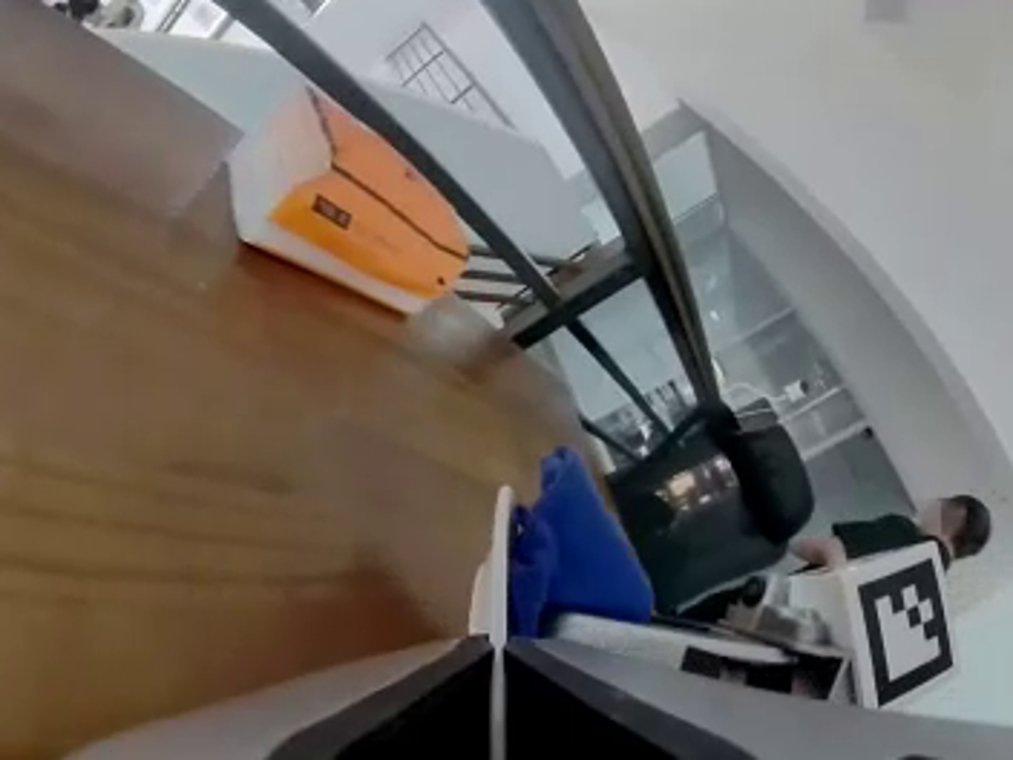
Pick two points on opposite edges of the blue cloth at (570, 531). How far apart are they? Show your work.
Actual size ~ 6.7 cm
Opposite edges: (560, 450), (581, 610)
Size in the image = sqrt((581 - 560)**2 + (610 - 450)**2) = 161 px
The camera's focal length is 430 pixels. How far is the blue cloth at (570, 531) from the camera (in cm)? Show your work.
Depth = focal length * actual size / size in the image = 430 * 6.7 / 161 = 17.9 cm
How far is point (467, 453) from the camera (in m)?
0.326
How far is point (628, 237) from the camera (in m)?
0.663
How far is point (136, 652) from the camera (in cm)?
9.6
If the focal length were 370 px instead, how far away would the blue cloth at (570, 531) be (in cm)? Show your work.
Depth = focal length * actual size / size in the image = 370 * 6.7 / 161 = 15.4 cm
